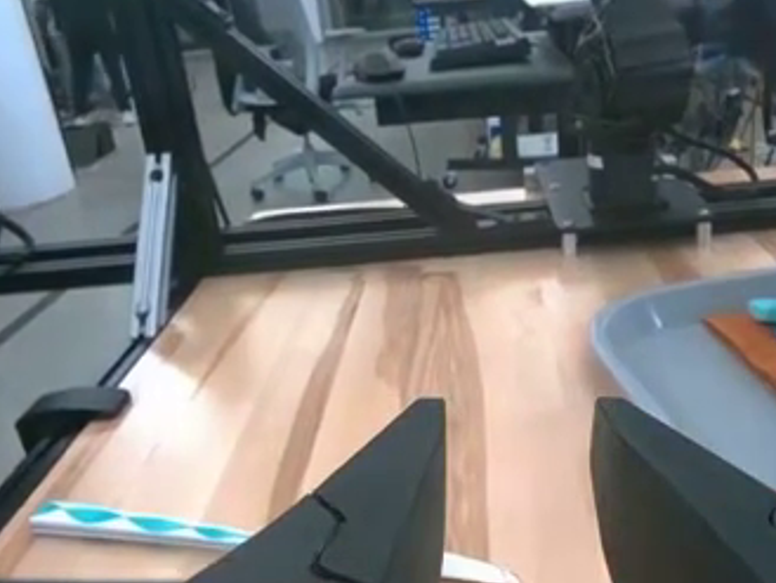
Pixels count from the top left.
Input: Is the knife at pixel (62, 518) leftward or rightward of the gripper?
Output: Left.
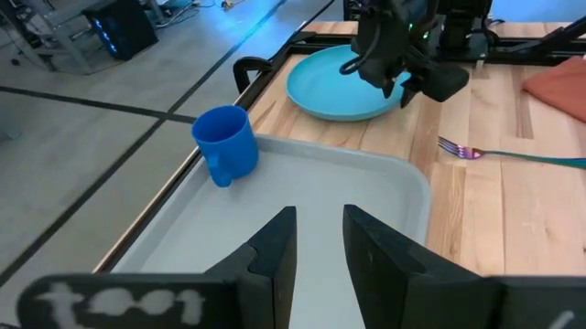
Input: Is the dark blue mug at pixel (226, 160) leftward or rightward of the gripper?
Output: Left.
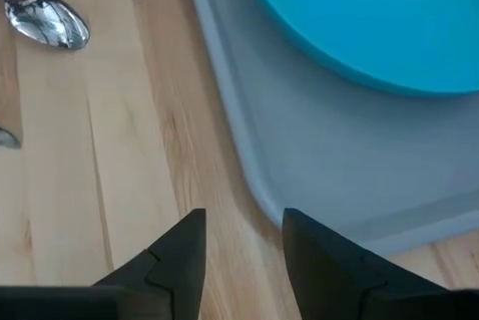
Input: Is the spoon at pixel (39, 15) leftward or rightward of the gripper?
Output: Left.
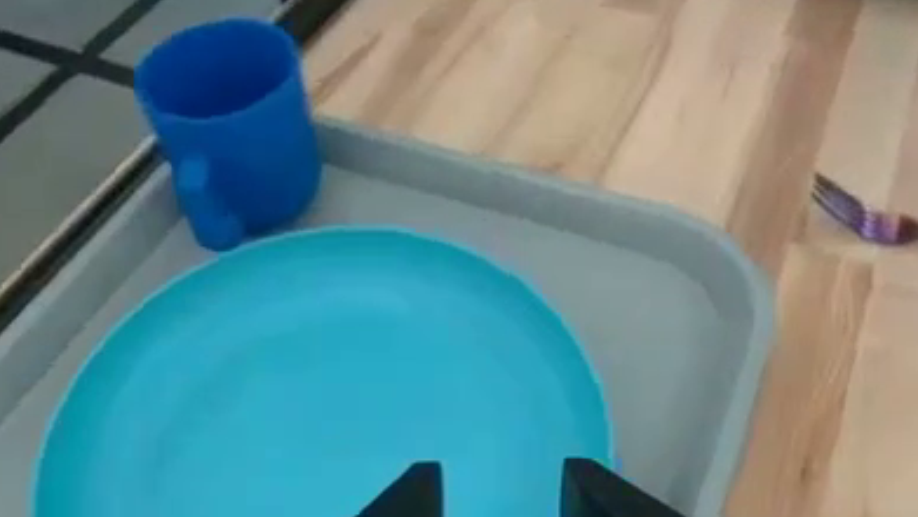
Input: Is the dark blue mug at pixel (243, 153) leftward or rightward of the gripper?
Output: Left.
